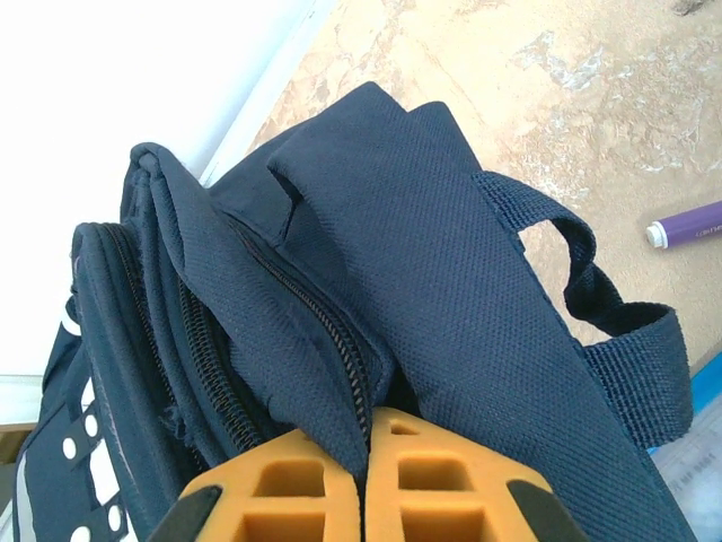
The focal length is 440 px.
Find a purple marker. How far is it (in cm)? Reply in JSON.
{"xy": [701, 223], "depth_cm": 22.1}
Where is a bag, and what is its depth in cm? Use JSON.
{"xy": [350, 276], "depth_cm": 9.7}
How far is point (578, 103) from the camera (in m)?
0.274
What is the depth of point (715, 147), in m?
0.235
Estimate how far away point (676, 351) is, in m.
0.097
